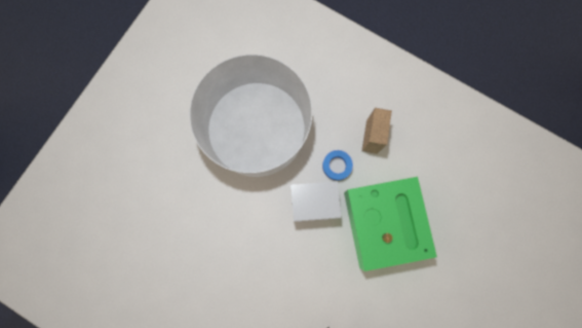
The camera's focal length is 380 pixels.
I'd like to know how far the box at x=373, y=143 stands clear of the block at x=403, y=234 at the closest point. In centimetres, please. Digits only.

6.0

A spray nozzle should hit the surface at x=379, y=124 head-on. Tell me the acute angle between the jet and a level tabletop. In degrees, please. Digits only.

90

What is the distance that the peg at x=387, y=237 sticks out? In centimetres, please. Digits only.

1.0

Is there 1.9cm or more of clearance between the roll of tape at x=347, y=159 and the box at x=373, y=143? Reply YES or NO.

YES

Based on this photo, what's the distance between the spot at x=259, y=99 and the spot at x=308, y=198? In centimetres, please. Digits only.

22.4

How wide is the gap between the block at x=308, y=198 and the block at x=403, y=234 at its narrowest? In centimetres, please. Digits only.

1.7

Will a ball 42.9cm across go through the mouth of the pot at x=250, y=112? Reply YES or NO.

NO

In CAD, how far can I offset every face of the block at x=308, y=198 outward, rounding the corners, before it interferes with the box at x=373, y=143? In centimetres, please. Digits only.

8.4

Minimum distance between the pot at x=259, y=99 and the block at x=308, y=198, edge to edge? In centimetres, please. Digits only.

3.5

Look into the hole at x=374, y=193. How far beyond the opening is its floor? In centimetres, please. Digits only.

0.9

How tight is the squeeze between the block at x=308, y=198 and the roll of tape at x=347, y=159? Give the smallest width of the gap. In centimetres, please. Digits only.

0.9

